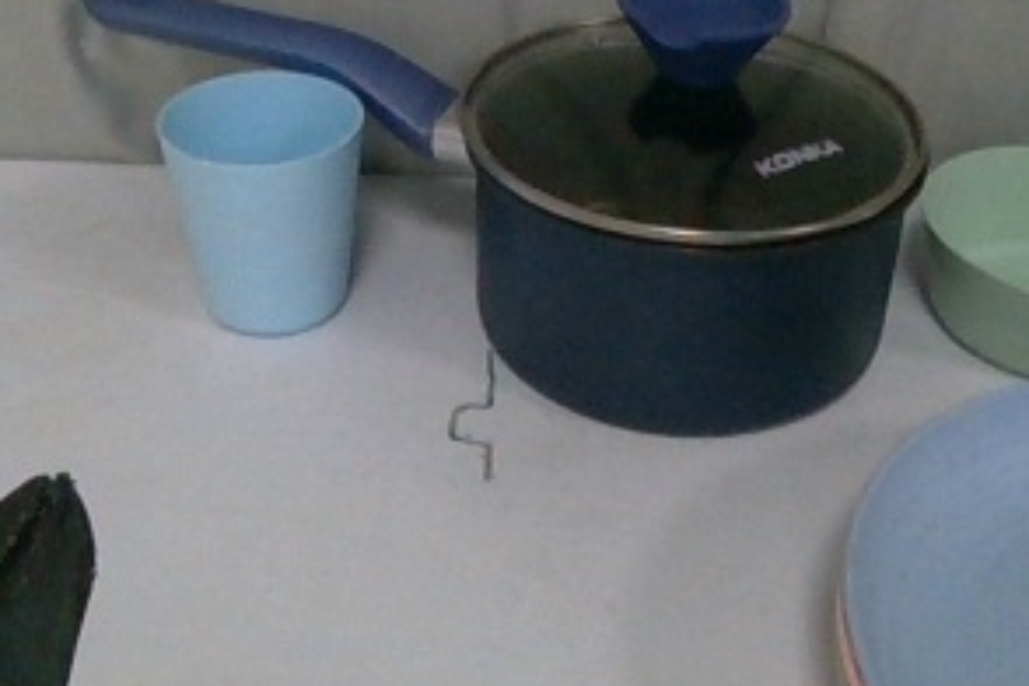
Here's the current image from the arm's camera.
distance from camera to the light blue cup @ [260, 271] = 0.526 m.
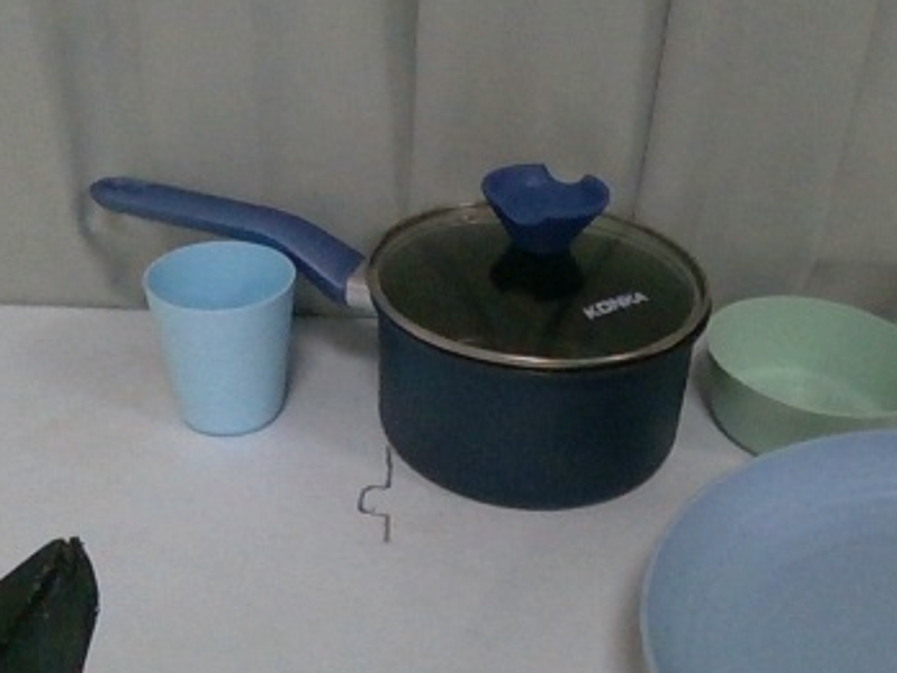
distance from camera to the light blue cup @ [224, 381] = 0.523 m.
